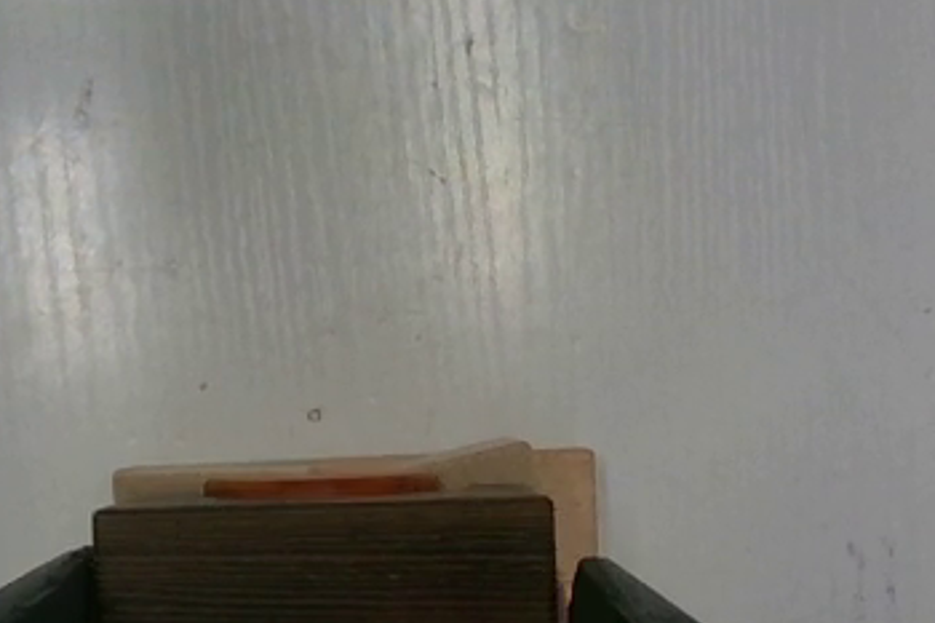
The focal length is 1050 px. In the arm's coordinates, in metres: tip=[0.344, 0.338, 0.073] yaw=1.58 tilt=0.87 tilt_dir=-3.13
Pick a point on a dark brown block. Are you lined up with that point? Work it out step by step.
Dark brown block: pixel (353, 613)
Going straight down, the gripper lands at: (333, 580)
Error right in the image ≈ 0.003 m
Error up in the image ≈ -0.002 m
Image right, in the arm's axes = (cos(yaw), sin(yaw)) = (cos(1.58), sin(1.58)) = (-0.009, 1.000)
Image up, in the arm's axes = (-sin(yaw), cos(yaw)) = (-1.000, -0.009)
Move = error right × image right + error up × image up = 0.003 × (-0.009, 1.000) + (-0.002) × (-1.000, -0.009) = (0.002, 0.003) m
Goal = tip + move = (0.344, 0.338) + (0.002, 0.003) = (0.346, 0.341) m
Length of the move = √(0.002² + 0.003²) = 0.004 m
Lined up (within 0.02 m)? 0.004 < 0.02, so yes
